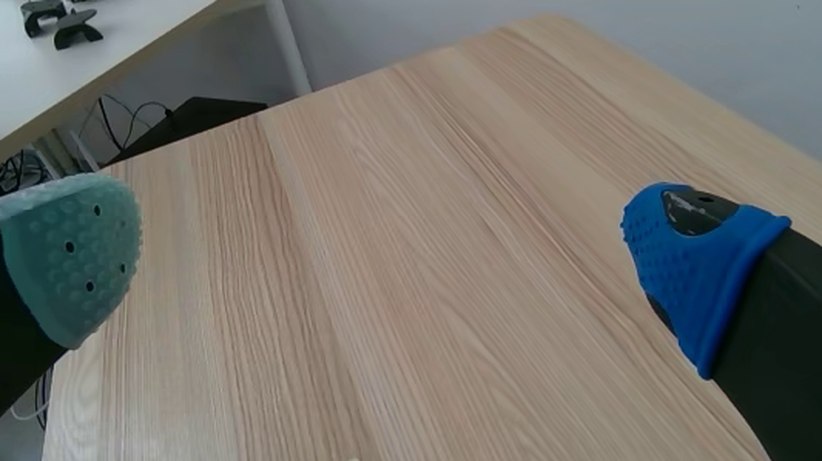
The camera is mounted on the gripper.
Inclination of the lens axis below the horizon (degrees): 40
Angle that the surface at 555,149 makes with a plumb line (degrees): 90
